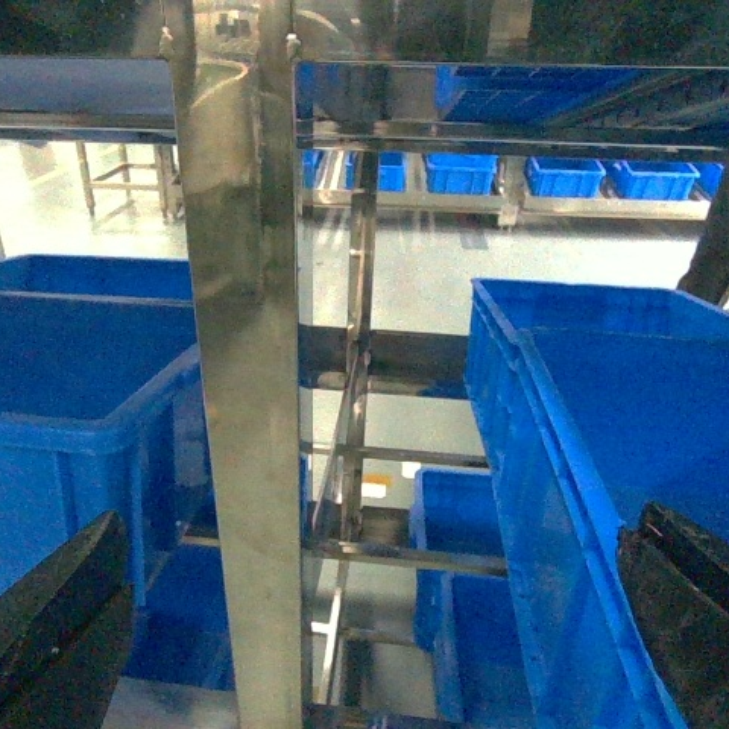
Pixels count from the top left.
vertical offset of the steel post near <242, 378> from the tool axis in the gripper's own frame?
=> down 4.4 cm
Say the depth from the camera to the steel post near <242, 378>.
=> roughly 22.5 cm
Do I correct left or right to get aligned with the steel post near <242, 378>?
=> left
